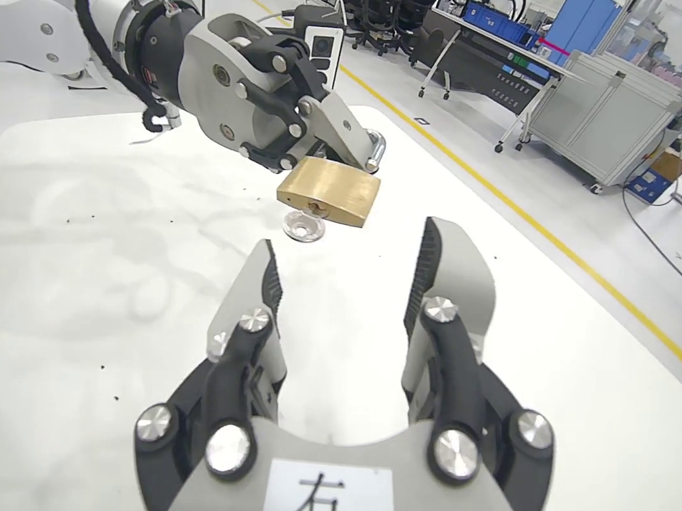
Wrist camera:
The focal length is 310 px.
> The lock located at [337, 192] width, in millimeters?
Approx. 31 millimeters
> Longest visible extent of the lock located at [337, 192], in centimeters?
Approx. 4.7 centimeters
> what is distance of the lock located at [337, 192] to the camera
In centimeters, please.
Approx. 15.7 centimeters
